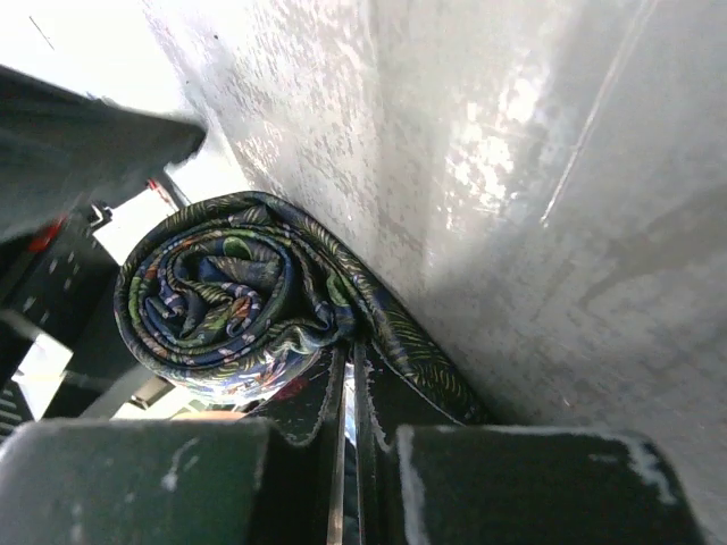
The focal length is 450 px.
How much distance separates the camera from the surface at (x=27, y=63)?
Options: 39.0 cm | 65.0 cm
65.0 cm
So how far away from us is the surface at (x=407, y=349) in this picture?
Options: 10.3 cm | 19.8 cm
10.3 cm
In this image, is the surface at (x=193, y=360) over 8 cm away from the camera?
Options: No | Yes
Yes
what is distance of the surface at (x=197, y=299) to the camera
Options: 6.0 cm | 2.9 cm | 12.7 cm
12.7 cm
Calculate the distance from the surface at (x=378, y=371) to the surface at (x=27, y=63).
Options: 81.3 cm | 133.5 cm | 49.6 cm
81.3 cm
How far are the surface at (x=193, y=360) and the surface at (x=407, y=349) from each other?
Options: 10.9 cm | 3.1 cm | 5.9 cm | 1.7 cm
5.9 cm
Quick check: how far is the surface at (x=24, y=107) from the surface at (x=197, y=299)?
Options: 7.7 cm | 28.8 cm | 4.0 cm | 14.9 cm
7.7 cm
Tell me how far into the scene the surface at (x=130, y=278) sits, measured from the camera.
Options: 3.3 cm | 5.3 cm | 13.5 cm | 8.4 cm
13.5 cm
